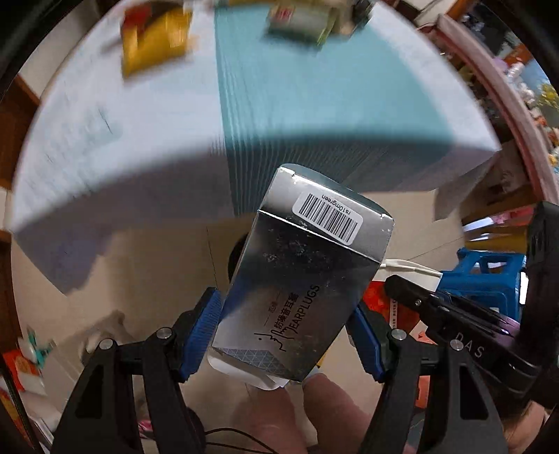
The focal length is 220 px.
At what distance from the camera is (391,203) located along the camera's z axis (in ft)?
2.83

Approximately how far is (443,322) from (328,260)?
93mm

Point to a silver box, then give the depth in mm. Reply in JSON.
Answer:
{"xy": [307, 269], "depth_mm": 88}

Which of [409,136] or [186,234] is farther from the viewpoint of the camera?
[186,234]

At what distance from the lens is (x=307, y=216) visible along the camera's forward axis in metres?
0.08

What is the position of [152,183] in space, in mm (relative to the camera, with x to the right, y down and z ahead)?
(-72, -30, 105)

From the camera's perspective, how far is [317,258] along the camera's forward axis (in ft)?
0.28

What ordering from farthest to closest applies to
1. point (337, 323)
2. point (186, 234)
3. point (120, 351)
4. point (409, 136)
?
point (186, 234) > point (409, 136) > point (337, 323) > point (120, 351)

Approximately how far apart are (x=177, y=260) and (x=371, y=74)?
30.11 inches

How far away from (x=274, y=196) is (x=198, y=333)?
0.215ft

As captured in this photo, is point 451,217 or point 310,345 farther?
point 451,217

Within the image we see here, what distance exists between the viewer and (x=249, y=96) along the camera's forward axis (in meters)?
0.11

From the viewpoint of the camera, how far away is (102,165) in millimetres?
95

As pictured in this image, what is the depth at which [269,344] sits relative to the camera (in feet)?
0.33

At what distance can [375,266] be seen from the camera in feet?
0.28

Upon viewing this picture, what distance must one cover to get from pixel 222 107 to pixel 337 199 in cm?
9.0

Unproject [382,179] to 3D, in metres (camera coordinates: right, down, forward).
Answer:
(0.093, -0.051, 0.172)

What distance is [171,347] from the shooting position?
2.65 inches
